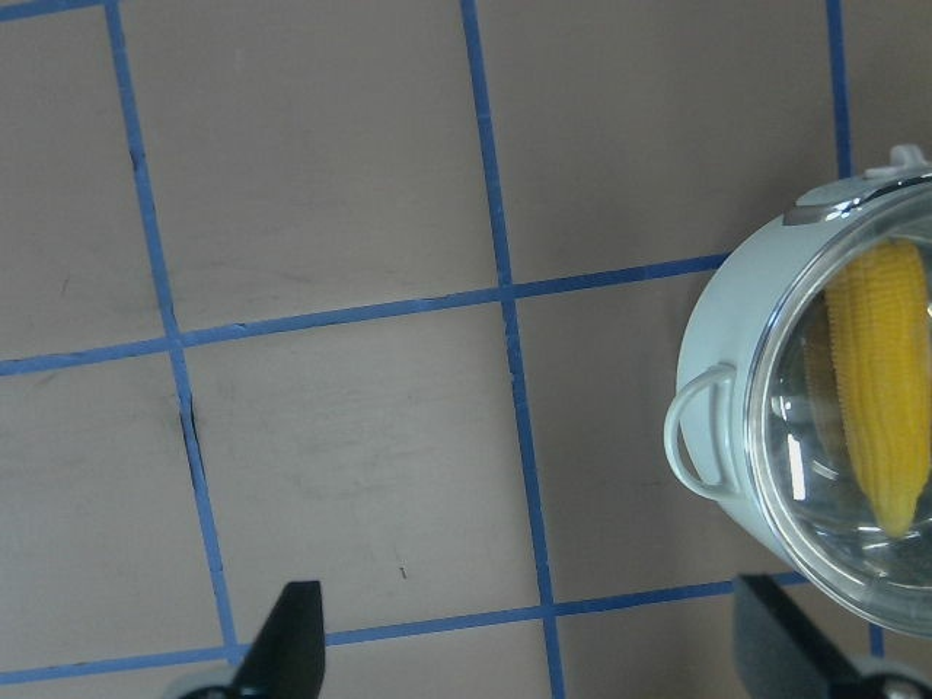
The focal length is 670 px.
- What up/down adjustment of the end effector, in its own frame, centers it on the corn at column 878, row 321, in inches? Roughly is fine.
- Up by 2in
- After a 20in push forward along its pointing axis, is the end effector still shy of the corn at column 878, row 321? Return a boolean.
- False
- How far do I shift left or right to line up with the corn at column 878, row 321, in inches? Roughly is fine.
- Right by 9in
